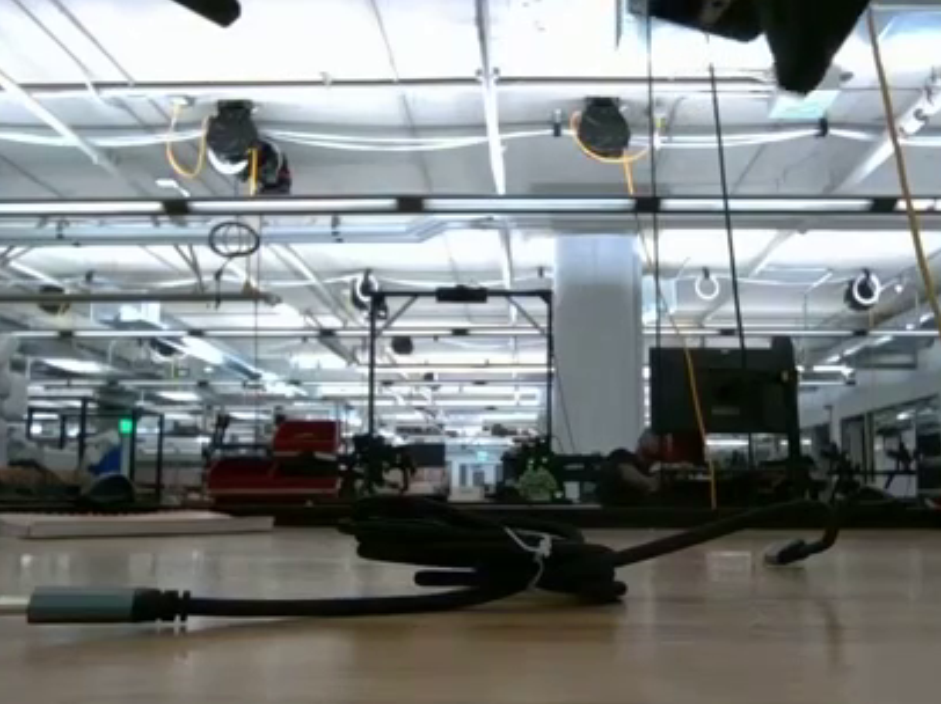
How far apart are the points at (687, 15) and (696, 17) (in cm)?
0.5
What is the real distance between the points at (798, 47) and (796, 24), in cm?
0.7
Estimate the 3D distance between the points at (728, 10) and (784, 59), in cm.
11.8
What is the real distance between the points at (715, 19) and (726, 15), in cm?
0.7
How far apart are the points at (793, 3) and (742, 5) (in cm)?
11.8
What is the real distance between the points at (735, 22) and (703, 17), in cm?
1.8
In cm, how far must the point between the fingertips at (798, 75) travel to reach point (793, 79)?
0.2
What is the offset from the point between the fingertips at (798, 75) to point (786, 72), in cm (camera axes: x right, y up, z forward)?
-0.4, 0.1, 0.0
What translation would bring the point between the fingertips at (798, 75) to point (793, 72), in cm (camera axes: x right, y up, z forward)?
-0.3, -0.1, -0.3
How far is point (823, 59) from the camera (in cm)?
25.5
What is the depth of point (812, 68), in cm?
25.5
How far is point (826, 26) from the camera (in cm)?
25.3
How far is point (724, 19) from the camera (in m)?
0.352
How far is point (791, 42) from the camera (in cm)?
25.4
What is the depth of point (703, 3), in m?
0.349
